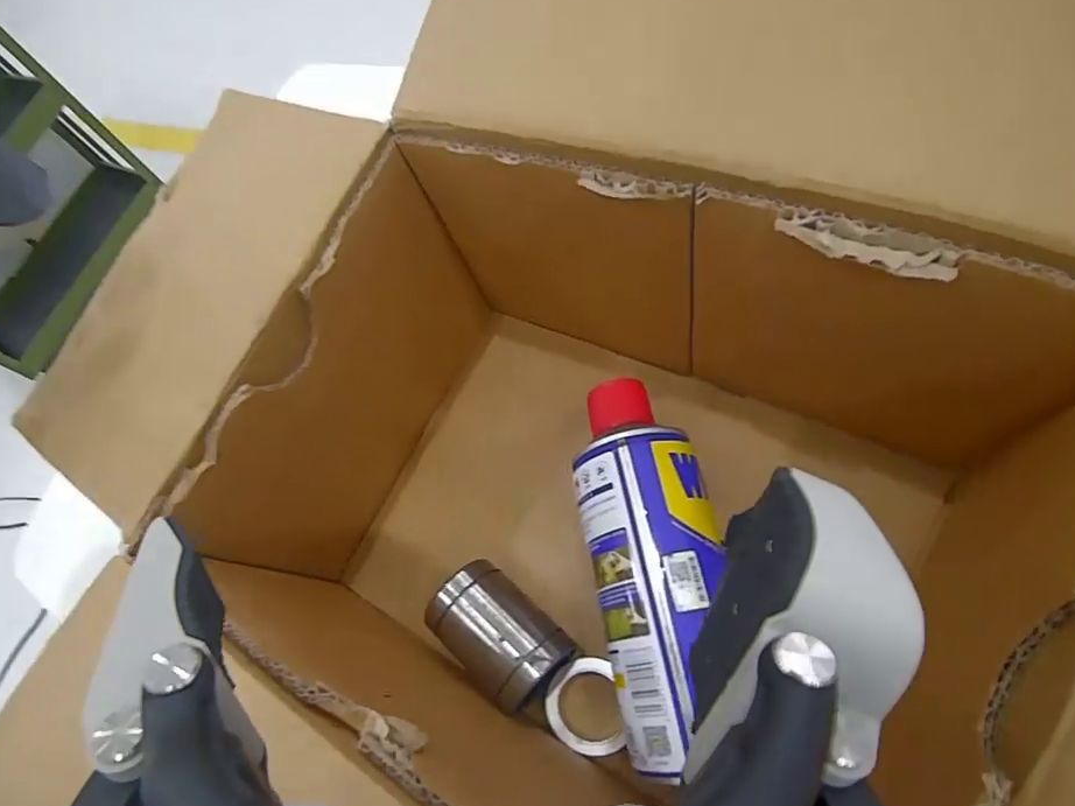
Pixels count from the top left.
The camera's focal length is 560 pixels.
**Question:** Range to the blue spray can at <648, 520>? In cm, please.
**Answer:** 26 centimeters

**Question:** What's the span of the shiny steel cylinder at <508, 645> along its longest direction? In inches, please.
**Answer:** 3 inches

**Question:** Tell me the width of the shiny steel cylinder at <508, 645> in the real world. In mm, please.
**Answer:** 49 millimeters

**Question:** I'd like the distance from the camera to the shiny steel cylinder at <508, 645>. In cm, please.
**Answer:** 28 centimeters

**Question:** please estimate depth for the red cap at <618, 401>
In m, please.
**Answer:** 0.30 meters

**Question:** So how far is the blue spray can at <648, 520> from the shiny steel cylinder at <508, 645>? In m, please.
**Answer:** 0.10 meters

